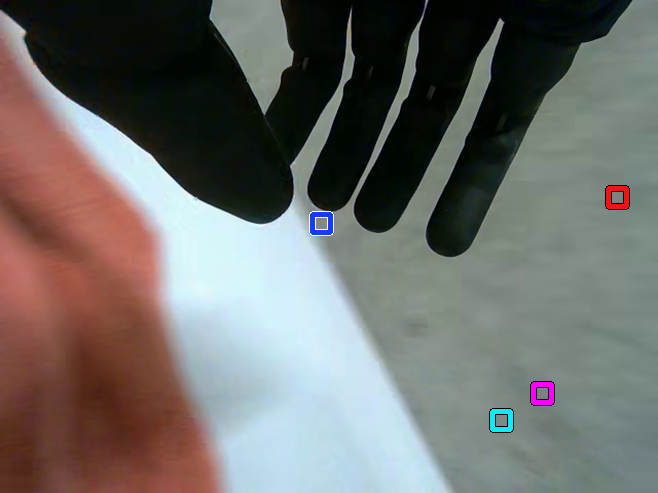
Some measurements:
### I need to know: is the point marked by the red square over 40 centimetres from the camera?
yes

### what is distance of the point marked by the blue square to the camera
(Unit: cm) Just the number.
66.2

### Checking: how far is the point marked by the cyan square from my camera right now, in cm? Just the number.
52.4

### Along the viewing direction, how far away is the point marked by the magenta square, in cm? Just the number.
50.5

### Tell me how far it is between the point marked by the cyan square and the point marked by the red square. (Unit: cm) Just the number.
31.5

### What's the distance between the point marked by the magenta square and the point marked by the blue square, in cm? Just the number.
39.0

